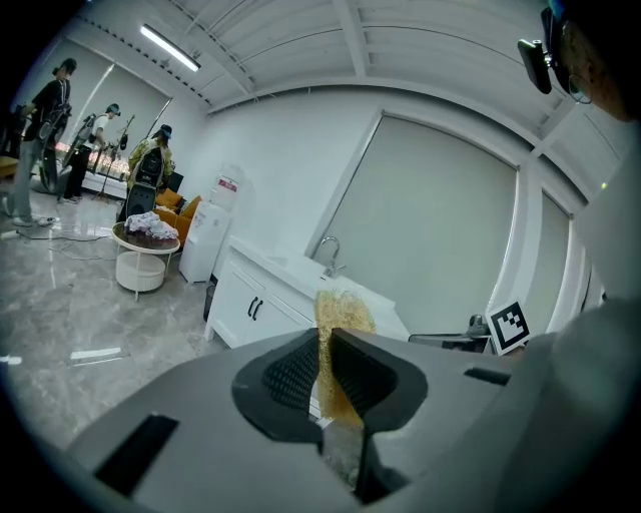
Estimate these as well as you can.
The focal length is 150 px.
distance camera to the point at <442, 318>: 91.1 centimeters
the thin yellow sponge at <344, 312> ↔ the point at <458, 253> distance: 131.5 centimeters
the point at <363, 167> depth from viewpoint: 127.6 centimeters
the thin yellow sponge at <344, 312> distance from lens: 10.5 centimeters
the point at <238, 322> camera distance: 76.9 centimeters
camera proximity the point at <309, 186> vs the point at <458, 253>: the point at <458, 253>
